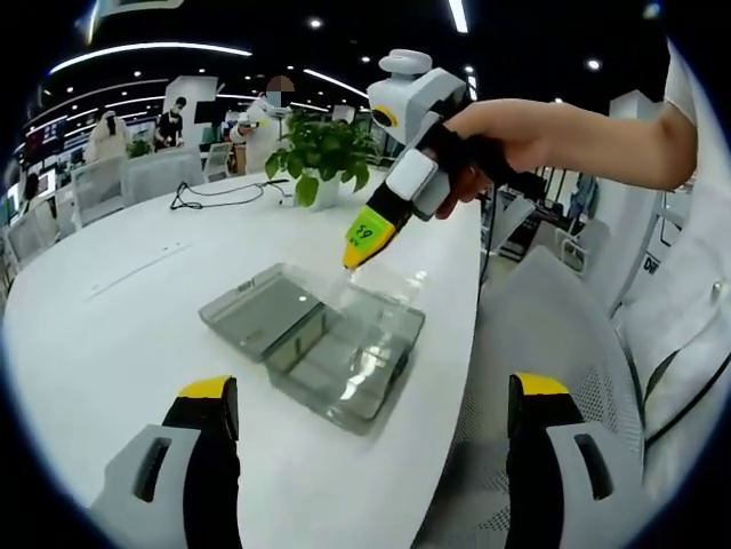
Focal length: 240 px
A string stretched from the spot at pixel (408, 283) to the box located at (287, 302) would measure 22.3 cm.
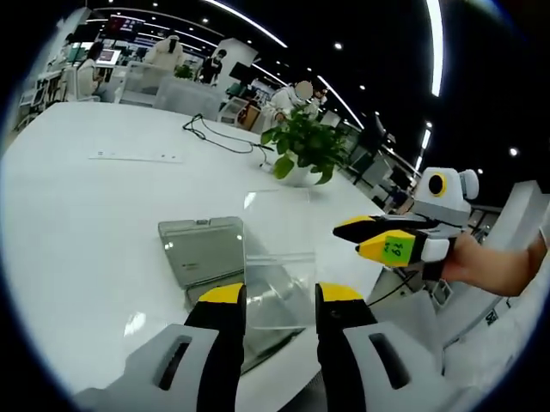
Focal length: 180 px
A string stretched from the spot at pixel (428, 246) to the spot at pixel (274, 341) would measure 22.4 cm.
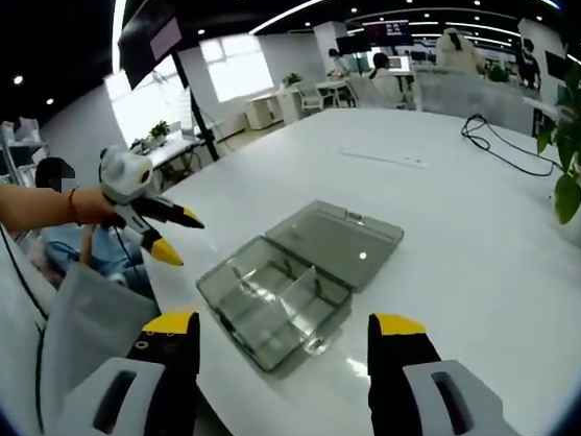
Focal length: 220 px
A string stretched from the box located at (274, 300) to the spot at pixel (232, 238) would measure 21.6 cm.
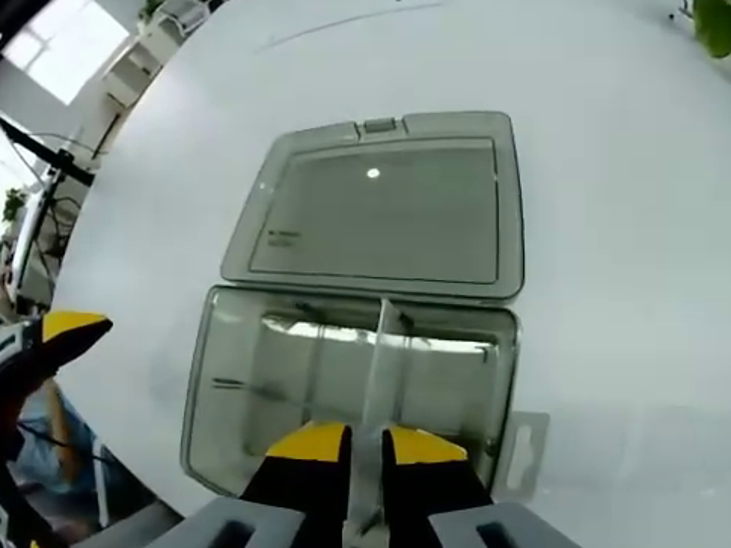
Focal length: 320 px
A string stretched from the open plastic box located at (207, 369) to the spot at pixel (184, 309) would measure 10.1 cm.
